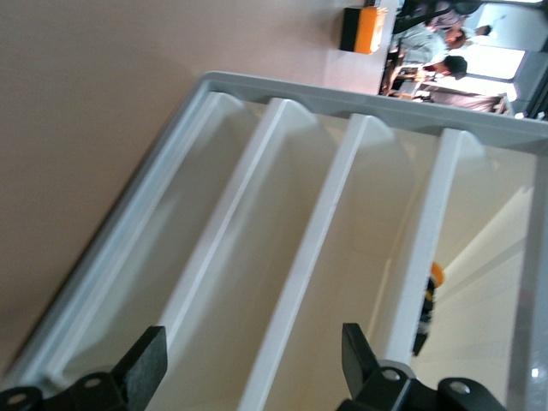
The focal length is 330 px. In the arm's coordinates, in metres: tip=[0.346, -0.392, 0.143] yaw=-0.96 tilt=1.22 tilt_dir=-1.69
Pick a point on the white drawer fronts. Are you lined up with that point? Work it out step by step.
White drawer fronts: at (299, 257)
Where the gripper would land if it went straight down: (49, 237)
Error right in the image: about 0.055 m
Error up in the image: about 0.000 m
Image right, in the arm's axes = (cos(yaw), sin(yaw)) = (cos(-0.96), sin(-0.96)) = (0.574, -0.819)
Image up, in the arm's axes = (-sin(yaw), cos(yaw)) = (0.819, 0.574)
Move = error right * image right + error up * image up = 0.055 * (0.574, -0.819) + 0.000 * (0.819, 0.574) = (0.032, -0.045) m
Goal = tip + move = (0.346, -0.392) + (0.032, -0.045) = (0.378, -0.437) m
Distance to move = sqrt(0.032^2 + (-0.045)^2) = 0.055 m
Lined up (within 0.02 m)? 0.055 >= 0.02, so no
